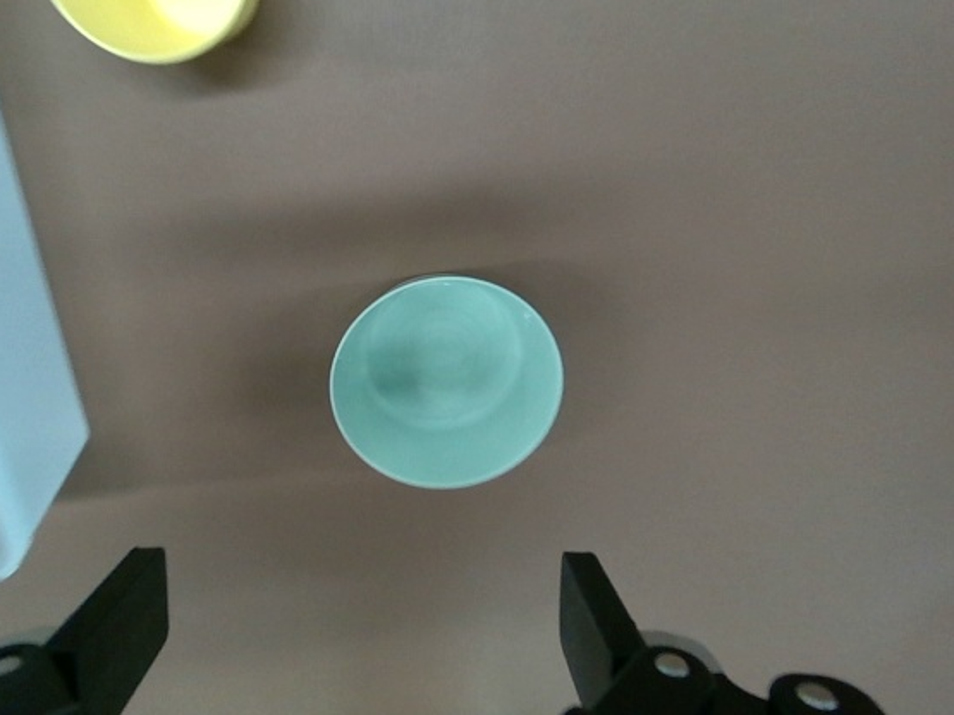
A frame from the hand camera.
<question>How far laterally do the gripper fingers have to travel to be aligned with the cup at x=447, y=372 (centimetres)? Round it.</question>
<answer>Right: 3 centimeters</answer>
<question>Would the gripper still be short of the cup at x=447, y=372 after advancing 48 centimeters in the direction it points?</question>
<answer>No</answer>
